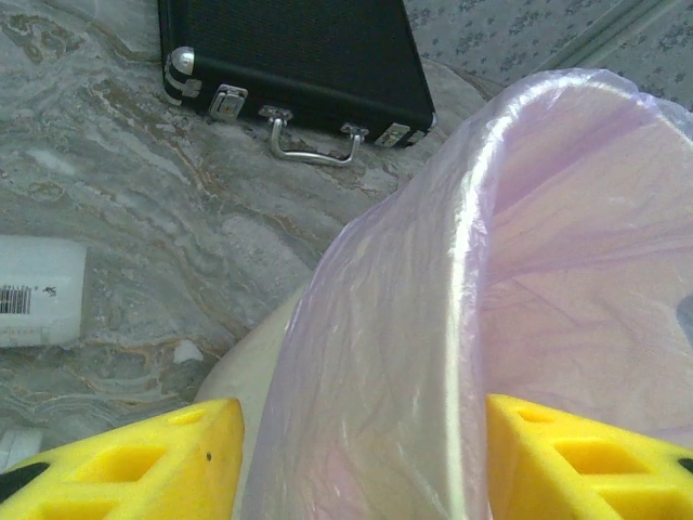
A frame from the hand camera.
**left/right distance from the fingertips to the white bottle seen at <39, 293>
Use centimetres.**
17.9 left

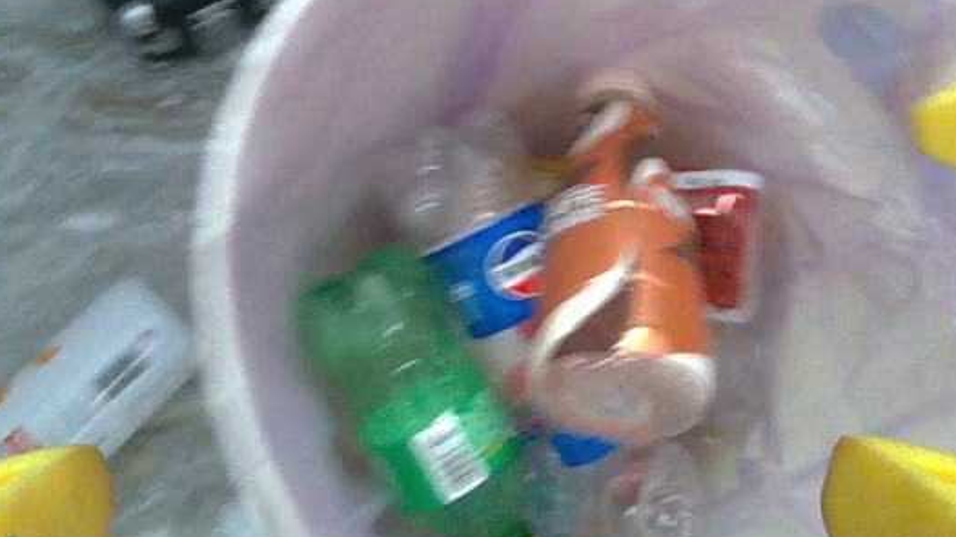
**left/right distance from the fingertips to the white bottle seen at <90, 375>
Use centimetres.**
19.9 left

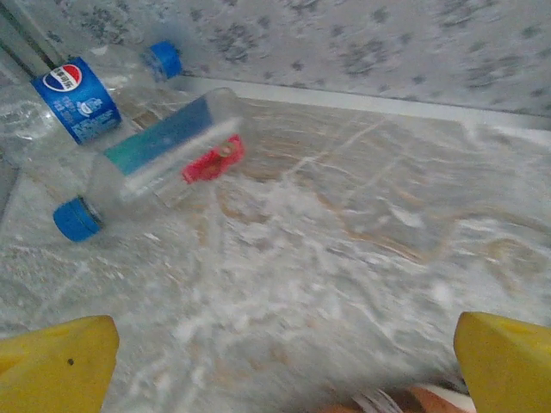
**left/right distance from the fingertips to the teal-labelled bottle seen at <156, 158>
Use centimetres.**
9.3 left

